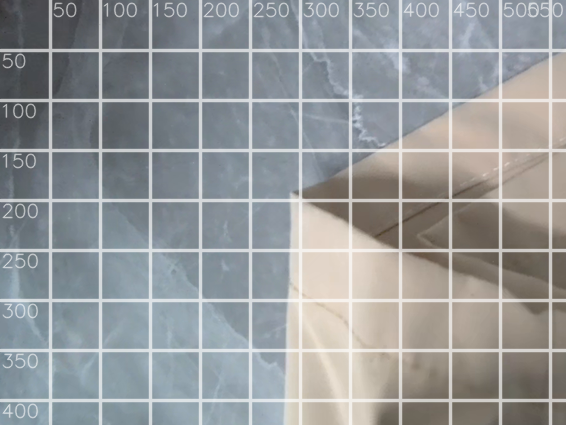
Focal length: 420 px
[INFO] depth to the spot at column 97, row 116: 9 in
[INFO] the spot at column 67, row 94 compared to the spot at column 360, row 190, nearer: the spot at column 360, row 190
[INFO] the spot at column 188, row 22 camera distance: 8 in
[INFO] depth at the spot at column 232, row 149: 7 in
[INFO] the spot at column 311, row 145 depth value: 6 in
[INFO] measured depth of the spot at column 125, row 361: 7 in
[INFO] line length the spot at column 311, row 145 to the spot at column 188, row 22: 3 in
